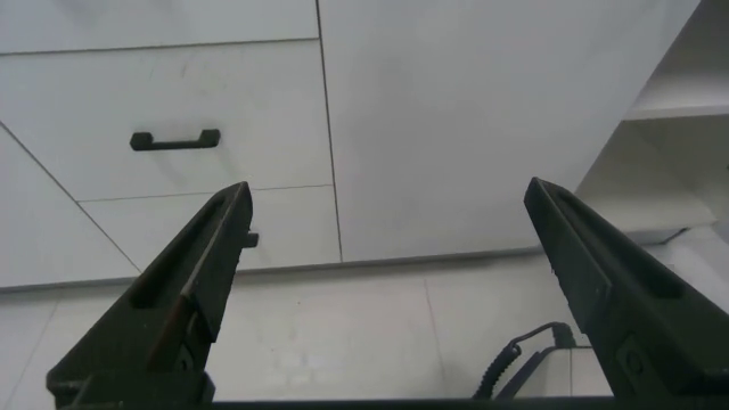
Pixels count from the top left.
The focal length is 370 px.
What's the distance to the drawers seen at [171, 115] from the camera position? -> 0.420 m
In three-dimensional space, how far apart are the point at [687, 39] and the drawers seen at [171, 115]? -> 0.891 m
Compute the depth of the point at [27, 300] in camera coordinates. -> 0.746 m
